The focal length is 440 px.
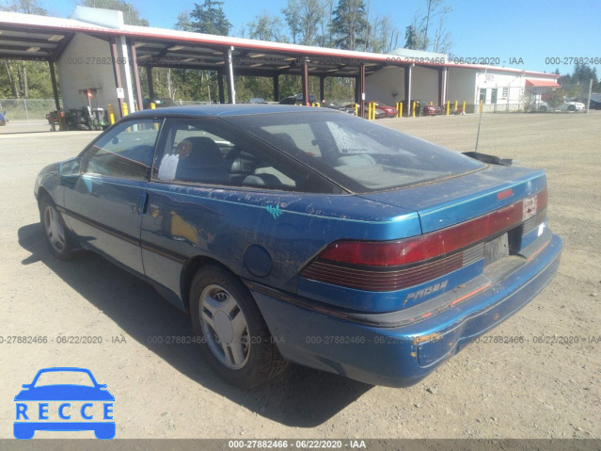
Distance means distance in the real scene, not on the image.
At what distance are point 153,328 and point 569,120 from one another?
28.4 metres

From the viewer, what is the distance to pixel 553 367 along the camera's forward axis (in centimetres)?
263

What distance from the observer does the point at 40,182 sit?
4638 mm

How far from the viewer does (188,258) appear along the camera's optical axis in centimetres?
259

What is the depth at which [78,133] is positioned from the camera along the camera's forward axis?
23.8 meters

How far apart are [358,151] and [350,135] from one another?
0.80 ft

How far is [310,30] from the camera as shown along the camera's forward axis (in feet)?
235

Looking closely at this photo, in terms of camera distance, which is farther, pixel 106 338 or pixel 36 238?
pixel 36 238

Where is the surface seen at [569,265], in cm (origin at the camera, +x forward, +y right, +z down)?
(402, 248, 36)

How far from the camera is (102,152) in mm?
3729

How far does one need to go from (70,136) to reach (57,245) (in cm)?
2030

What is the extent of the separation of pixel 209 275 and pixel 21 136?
78.6 ft

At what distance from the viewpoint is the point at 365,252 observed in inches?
72.6

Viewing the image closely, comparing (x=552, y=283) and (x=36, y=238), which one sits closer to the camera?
(x=552, y=283)

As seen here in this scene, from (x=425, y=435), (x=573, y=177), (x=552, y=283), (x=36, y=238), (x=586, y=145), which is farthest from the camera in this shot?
(x=586, y=145)

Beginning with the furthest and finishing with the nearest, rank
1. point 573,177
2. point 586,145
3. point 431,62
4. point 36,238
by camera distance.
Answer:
1. point 431,62
2. point 586,145
3. point 573,177
4. point 36,238

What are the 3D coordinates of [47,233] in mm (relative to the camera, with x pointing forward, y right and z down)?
(4685, -2718, 91)

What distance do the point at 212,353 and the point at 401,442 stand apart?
121 cm

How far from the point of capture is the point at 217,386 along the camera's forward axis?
260 cm

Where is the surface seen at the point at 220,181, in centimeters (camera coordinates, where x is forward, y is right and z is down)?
(260, -48, -26)

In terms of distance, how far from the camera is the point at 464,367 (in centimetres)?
267

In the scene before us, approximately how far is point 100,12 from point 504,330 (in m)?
25.8

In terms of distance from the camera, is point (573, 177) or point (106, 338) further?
point (573, 177)
